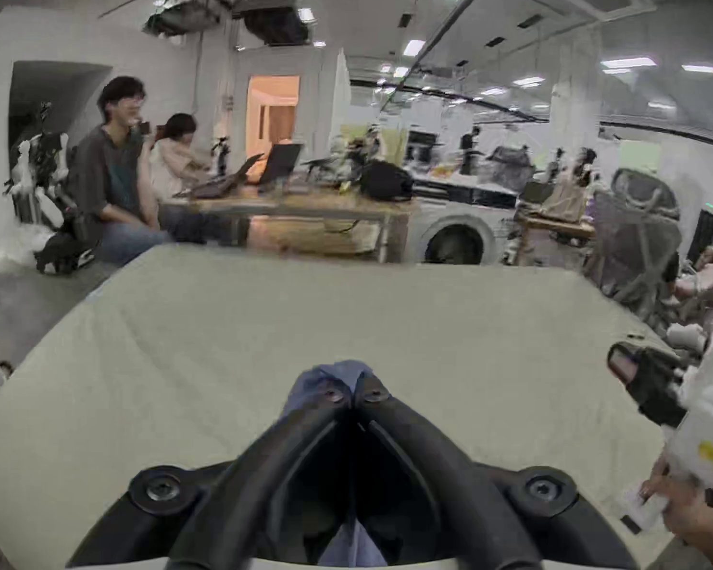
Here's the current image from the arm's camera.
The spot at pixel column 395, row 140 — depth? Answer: 6.63 m.
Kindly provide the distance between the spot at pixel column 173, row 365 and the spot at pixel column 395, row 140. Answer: Straight line: 7.52 m.
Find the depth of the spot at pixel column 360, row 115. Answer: 6.85 m.
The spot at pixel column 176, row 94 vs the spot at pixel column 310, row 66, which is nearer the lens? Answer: That's the spot at pixel column 176, row 94.
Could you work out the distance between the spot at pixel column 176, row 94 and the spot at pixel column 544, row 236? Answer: Around 7.20 m, point to point.
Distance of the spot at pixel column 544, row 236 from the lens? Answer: Estimated at 3.72 m.
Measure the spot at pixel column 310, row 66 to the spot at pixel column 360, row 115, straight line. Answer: Best guess: 2.62 m.
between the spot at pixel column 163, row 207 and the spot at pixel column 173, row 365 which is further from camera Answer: I'd go with the spot at pixel column 163, row 207.
